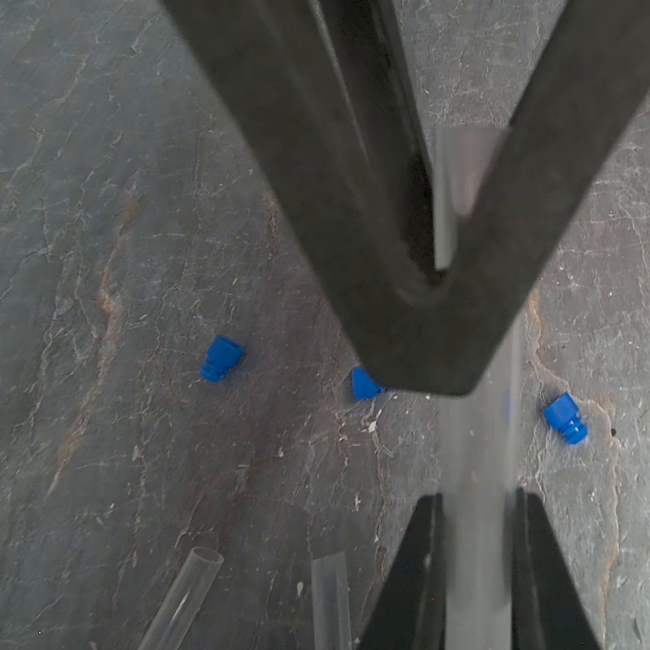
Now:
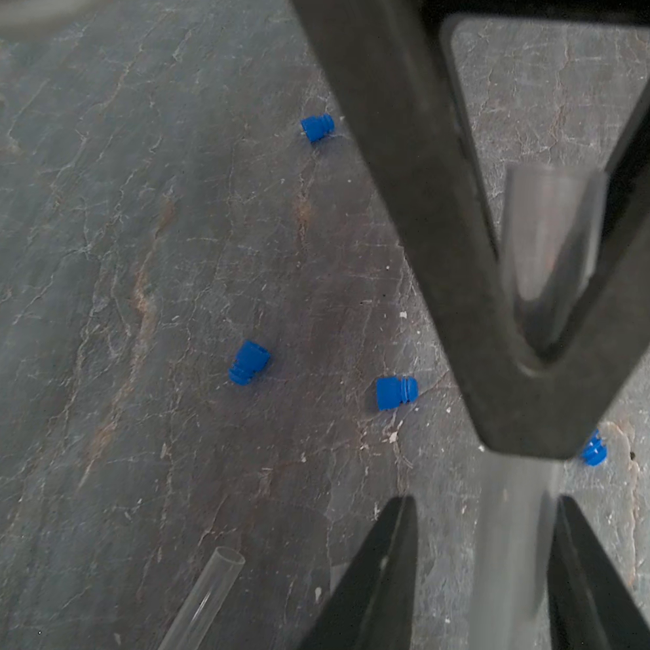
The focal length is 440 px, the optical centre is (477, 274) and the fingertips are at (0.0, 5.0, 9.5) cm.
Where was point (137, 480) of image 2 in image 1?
[108, 484]
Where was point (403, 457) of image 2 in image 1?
[383, 446]
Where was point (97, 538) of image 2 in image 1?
[68, 546]
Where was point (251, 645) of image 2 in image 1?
[233, 644]
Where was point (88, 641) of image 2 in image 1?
out of view
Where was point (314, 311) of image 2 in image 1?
[288, 303]
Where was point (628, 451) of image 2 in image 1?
[609, 428]
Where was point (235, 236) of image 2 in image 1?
[203, 231]
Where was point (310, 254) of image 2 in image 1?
[281, 245]
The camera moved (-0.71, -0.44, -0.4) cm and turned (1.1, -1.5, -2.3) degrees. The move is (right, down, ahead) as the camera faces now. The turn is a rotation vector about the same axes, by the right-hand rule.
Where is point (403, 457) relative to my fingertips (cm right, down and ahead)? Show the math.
In image 1: (383, 446)
Lens distortion: small
Corrected for the turn = (383, 446) rotated by (-1.1, 1.5, 2.3) degrees = (387, 451)
Disparity in x = 387 - 403 = -16 px
Pixels from centre = 387 - 477 = -90 px
Depth = (focal length · move right - pixels from centre · move ahead) / disparity = (440 · (-0.71) - (-90) · (-0.4)) / (-16) = (-312.4 - 36) / (-16) = -348.4 / (-16) = 21.8 cm
Right of the camera ≈ -3.6 cm
Down from the camera ≈ 8.5 cm
From the fingertips = (right, down, depth) - fingertips = (-3.6, 8.5, 21.8) - (0.0, 5.0, 9.5) = (-3.6, 3.5, 12.3) cm
Would the fingertips close on that exact spot? no
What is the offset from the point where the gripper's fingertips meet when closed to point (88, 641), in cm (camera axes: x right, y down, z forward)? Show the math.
In image 1: out of view, so can't triangulate
Depth by eye ≈ 20.4 cm
Right of the camera ≈ -18.1 cm
Down from the camera ≈ 16.0 cm
From the fingertips = (right, down, depth) - fingertips = (-18.1, 16.0, 20.4) - (0.0, 5.0, 9.5) = (-18.1, 11.0, 10.9) cm
Would the fingertips close on that exact spot? no
